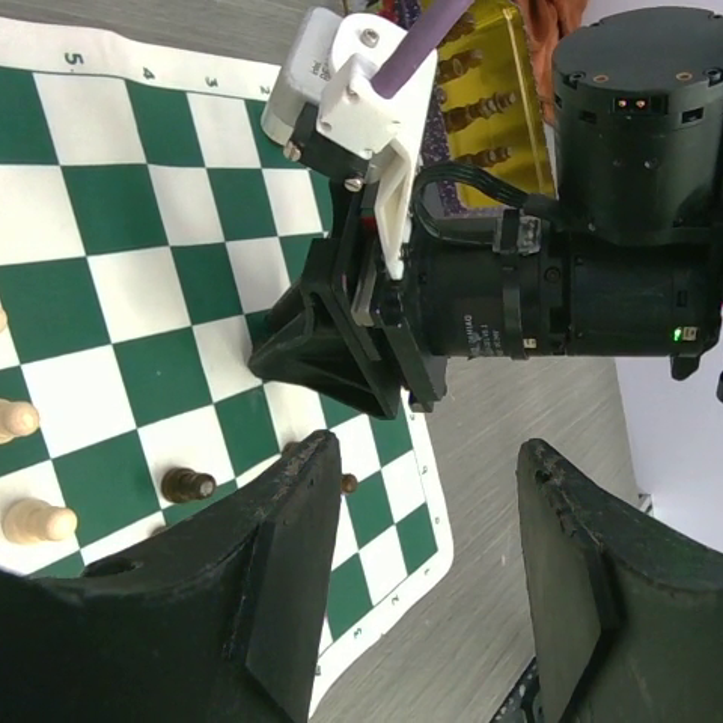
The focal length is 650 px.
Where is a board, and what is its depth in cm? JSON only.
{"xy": [142, 222], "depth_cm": 28.9}
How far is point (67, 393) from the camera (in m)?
0.254
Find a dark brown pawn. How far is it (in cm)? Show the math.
Pixel: (186, 485)
Opposite edges: (160, 485), (216, 485)
Span in the image = 216 - 160 = 56 px
True span ≈ 2.4 cm
Depth = focal length · true span / span in the image = 650 · 2.4 / 56 = 27.9 cm
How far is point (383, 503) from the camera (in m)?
0.406
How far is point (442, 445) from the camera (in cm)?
47.0
